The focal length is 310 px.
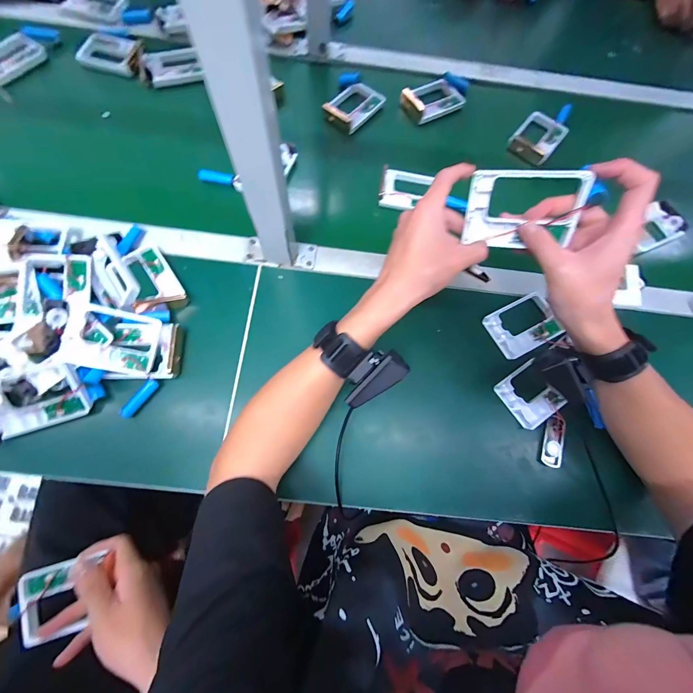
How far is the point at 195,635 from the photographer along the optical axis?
17.8 cm

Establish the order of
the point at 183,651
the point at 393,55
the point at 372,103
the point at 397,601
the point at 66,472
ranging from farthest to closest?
the point at 393,55 > the point at 372,103 > the point at 66,472 > the point at 397,601 > the point at 183,651

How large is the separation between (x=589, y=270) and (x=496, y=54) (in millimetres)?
853

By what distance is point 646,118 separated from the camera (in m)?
0.648

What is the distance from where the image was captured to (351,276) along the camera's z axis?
0.434 meters

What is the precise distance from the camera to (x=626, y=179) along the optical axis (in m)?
0.241

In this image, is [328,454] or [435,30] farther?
[435,30]

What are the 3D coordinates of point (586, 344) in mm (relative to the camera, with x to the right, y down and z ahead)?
(232, -2, 296)

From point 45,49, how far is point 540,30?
3.514 ft

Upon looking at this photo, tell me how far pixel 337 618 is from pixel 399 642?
6.3 centimetres

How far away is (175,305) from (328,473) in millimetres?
294

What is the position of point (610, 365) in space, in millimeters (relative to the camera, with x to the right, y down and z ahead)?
(255, 18, 296)

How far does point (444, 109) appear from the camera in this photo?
1.809 feet

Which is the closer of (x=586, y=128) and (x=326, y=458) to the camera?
(x=326, y=458)

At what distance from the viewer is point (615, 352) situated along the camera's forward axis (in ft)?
0.945

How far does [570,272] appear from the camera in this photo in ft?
0.868

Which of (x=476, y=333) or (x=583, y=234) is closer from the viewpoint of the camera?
(x=583, y=234)

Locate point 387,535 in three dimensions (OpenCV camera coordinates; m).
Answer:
(0.044, 0.203, 0.329)

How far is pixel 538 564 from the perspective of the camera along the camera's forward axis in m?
0.308

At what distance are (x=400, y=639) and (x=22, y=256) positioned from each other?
55.8 centimetres

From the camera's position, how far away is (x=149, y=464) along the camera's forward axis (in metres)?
0.373

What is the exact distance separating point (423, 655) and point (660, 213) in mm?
700

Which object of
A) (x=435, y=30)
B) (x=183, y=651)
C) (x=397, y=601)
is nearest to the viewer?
(x=183, y=651)
